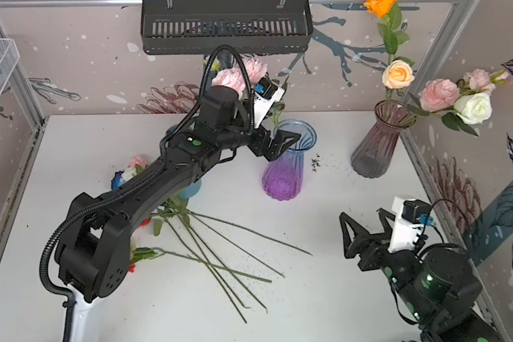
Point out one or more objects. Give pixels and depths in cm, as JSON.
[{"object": "mauve glass vase", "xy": [371, 158], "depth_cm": 106.2}, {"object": "white rose stem", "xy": [470, 110], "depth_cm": 66.8}, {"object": "orange rose stem", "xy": [381, 1], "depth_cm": 90.5}, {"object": "pink carnation stem", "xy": [440, 94], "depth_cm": 82.9}, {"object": "black hanging wire basket", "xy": [194, 28], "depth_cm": 109.7}]
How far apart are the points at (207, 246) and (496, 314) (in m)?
0.686
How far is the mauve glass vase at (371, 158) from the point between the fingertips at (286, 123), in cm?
37.5
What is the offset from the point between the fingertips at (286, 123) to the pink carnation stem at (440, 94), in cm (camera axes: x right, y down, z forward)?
33.1, -6.1, -0.3
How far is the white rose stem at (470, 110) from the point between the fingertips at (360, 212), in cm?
25.8
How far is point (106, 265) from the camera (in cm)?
51.1
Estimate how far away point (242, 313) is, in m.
0.844
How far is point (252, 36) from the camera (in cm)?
108.7
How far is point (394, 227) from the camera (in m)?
0.616
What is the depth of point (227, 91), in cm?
70.3
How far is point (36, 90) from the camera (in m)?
1.220
